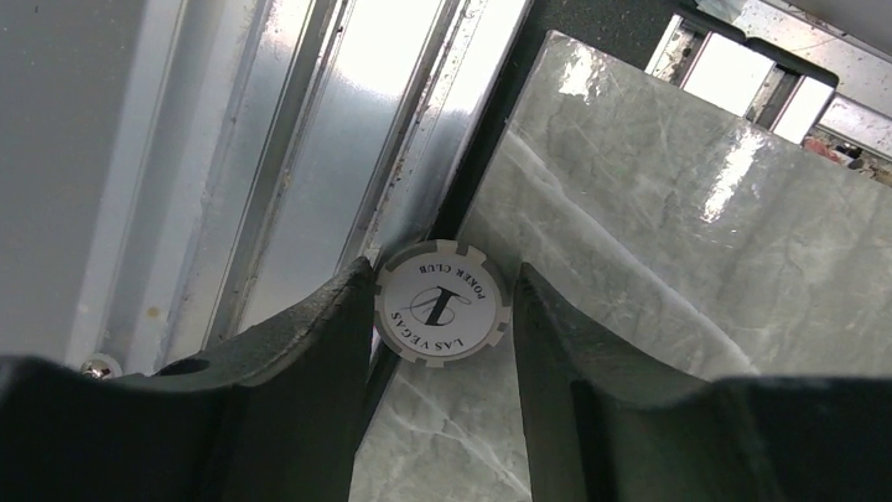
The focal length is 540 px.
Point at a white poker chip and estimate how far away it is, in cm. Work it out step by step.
Pixel: (441, 298)
Edge pixels: (414, 245), (463, 358)
Apparent size = sqrt((463 - 414)^2 + (358 - 245)^2) = 123 px
Physical size: about 3.5 cm
Depth = focal length * physical size / apparent size = 540 * 3.5 / 123 = 15.4 cm
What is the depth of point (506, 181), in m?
0.15
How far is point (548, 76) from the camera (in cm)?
13.7
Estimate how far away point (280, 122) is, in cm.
14.2
